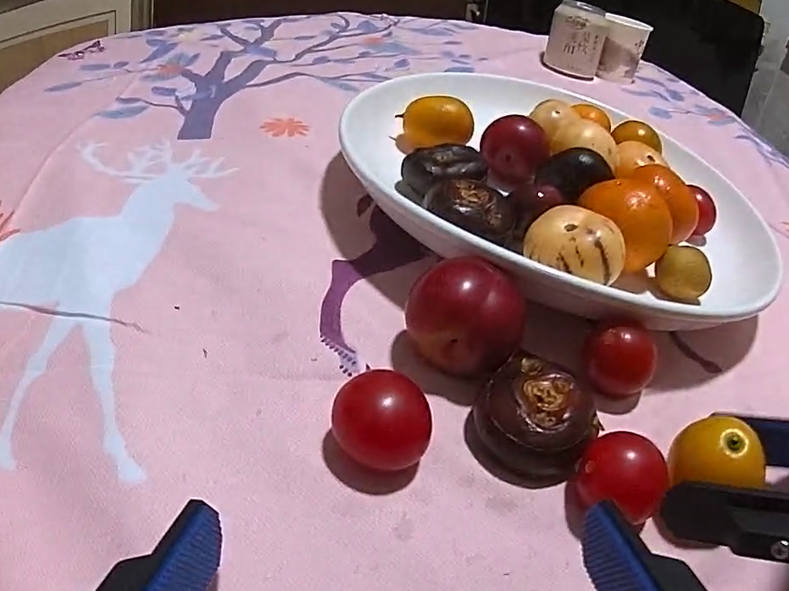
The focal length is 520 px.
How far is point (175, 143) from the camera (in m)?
0.289
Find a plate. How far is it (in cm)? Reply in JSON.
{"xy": [739, 246], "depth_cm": 25.5}
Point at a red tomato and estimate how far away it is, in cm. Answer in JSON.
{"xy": [381, 414], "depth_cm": 14.4}
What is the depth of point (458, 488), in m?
0.156
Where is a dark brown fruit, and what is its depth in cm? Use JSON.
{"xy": [532, 418], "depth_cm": 15.3}
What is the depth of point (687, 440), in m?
0.149
